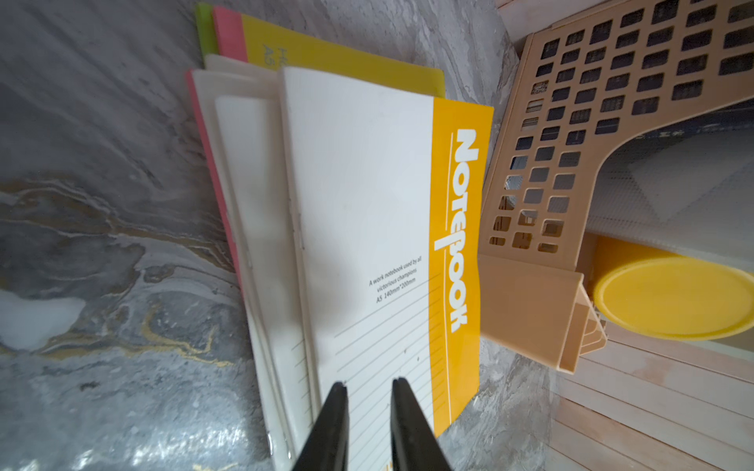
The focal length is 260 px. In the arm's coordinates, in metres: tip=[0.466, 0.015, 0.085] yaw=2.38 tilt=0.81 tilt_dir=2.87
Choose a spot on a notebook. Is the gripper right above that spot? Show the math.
Notebook: at (366, 228)
Going straight down, the gripper lands at: (332, 361)
Offset right in the image ≈ 0.016 m
Offset up in the image ≈ 0.053 m
Image right, in the arm's axes = (cos(yaw), sin(yaw)) = (cos(2.38), sin(2.38)) = (-0.724, 0.690)
Image up, in the arm's axes = (-sin(yaw), cos(yaw)) = (-0.690, -0.724)
Move = offset right × image right + offset up × image up = 0.016 × (-0.724, 0.690) + 0.053 × (-0.690, -0.724) = (-0.048, -0.027) m
Target = tip + move = (0.466, 0.015) + (-0.048, -0.027) = (0.418, -0.012) m
Length of the move = √((-0.048)² + (-0.027)²) = 0.055 m
Lined up (within 0.02 m)? 0.055 ≥ 0.02, so no
